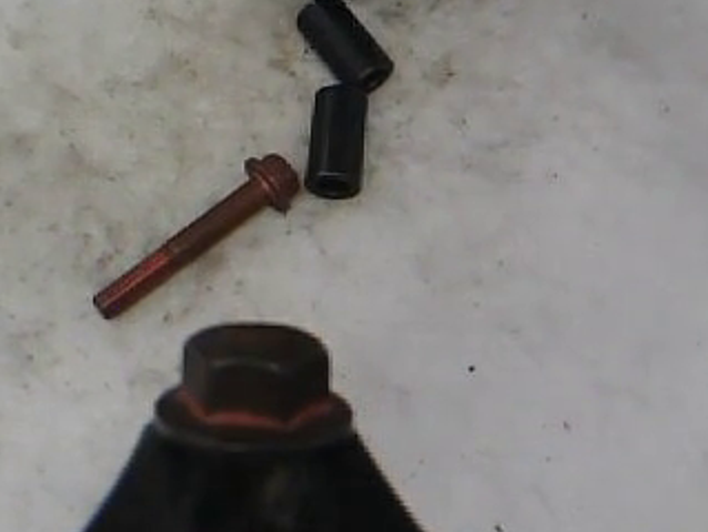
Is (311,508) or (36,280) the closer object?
(311,508)

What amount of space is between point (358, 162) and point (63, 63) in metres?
0.11

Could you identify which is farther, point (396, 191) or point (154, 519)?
point (396, 191)

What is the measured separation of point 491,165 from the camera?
0.37m

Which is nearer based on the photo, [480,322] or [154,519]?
[154,519]

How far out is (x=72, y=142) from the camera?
0.35 meters

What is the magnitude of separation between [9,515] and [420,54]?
20.2 cm

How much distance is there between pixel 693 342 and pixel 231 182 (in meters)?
0.15

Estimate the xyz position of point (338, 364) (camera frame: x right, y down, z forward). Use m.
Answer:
(-0.005, 0.030, 0.335)

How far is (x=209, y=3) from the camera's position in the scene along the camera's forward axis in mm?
375

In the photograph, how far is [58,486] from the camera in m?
0.31

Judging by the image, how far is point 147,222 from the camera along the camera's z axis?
341mm

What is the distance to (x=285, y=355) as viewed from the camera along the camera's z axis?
107 mm

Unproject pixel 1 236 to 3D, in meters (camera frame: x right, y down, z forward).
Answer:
(-0.109, -0.009, 0.331)

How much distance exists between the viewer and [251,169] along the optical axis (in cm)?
34.1

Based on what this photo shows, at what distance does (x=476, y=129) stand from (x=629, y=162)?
52 mm

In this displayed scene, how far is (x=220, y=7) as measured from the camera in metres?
0.38

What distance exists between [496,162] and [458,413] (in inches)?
3.42

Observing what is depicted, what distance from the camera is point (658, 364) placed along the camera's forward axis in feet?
1.16

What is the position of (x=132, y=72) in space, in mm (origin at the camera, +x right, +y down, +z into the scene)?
(-74, -65, 360)

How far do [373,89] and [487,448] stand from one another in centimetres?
12.4
